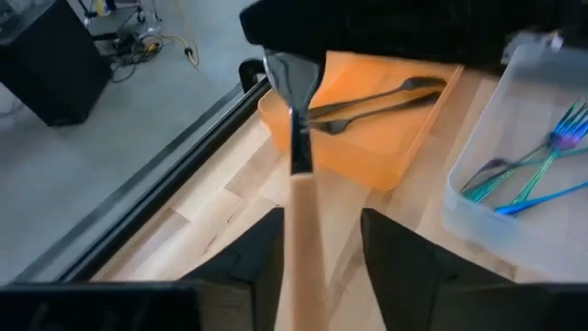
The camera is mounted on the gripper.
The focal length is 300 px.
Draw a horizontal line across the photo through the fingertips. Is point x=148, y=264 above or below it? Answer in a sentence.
Point x=148, y=264 appears below the fingertips in the photo.
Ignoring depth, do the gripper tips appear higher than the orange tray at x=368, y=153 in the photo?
No.
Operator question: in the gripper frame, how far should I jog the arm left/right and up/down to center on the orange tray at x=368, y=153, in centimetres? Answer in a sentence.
You'd move 5.9 cm right and 2.9 cm down.
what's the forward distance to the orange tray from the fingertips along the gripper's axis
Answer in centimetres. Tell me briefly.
Approximately 18.0 cm.
